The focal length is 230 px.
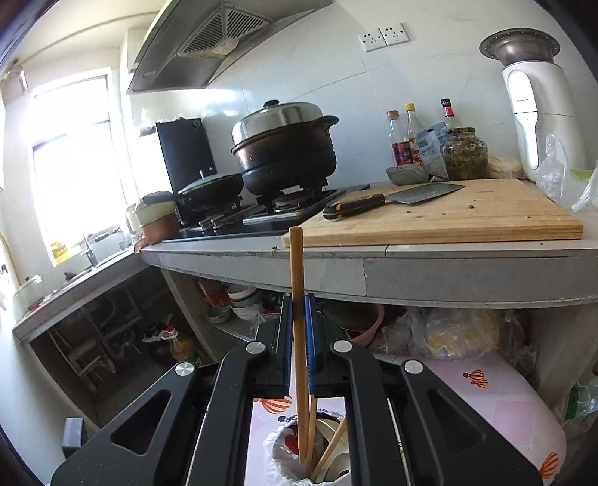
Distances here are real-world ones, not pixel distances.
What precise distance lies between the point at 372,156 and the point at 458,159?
368mm

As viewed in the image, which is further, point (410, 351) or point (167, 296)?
point (167, 296)

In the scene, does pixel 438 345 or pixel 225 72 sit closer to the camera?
pixel 438 345

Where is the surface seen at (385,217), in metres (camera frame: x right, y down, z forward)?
(0.126, -0.043, 0.310)

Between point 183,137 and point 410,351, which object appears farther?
point 183,137

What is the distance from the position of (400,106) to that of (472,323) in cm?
66.6

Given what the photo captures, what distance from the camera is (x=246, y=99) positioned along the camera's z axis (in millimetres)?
929

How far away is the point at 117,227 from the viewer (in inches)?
52.58

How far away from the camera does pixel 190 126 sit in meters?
1.089

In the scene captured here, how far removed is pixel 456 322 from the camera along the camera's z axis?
1.193ft

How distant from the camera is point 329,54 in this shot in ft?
2.066

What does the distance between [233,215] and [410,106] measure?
0.677 metres

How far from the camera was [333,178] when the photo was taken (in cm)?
86.3

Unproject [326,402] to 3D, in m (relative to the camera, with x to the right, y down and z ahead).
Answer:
(0.059, 0.303, 0.371)

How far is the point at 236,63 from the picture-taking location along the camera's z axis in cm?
85.8

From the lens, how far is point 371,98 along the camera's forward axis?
0.639 meters

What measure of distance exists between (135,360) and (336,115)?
193.0 centimetres

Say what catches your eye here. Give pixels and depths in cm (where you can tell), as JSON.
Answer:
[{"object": "cleaver", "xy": [422, 194], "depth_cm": 35.7}, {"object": "chopstick", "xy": [298, 299], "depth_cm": 12.0}, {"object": "cutting board", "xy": [449, 213], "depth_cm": 25.0}, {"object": "holder", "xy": [318, 449]}]
